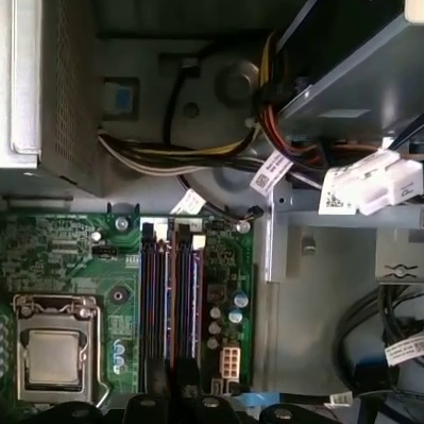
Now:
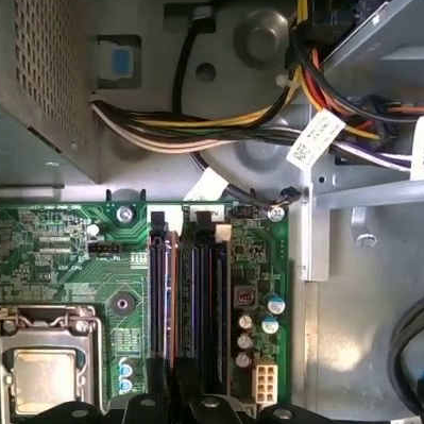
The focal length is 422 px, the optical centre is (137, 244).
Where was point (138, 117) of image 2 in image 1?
[136, 147]
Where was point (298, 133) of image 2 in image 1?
[261, 163]
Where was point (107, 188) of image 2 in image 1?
[108, 201]
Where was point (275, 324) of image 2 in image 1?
[239, 316]
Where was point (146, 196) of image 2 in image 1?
[139, 209]
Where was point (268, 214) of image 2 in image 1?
[237, 227]
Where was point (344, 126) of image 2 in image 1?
[294, 163]
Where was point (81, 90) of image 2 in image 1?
[90, 129]
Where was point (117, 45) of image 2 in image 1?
[120, 85]
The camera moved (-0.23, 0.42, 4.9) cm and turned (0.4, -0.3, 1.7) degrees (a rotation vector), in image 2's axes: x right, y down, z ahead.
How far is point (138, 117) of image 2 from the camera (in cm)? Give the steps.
In image 1: (136, 147)
Lens distortion: small
With the camera's turn undone = (136, 147) rotated by (-0.4, 0.3, -1.7) degrees = (135, 150)
Disparity in y = 150 − 117 = 33 px
Pixels from centre = 150 − 244 = -94 px
Depth = (focal length × move down − pixels from centre × move ahead) / disparity = (422 × 0.42 − (-94) × 4.9) / 33 = (177.24 − (-460.6)) / 33 = 637.84 / 33 = 19.3 cm
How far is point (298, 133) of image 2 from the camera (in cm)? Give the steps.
In image 1: (261, 163)
Lens distortion: small
With the camera's turn undone = (261, 163) rotated by (-0.4, 0.3, -1.7) degrees = (261, 162)
Disparity in x = 261 − 298 = -37 px
Pixels from centre = 261 − 137 = 124 px
Depth = (focal length × move right − pixels from centre × move ahead) / disparity = (422 × (-0.23) − 124 × 4.9) / (-37) = (-97.06 − 607.6) / (-37) = -704.66 / (-37) = 19.0 cm
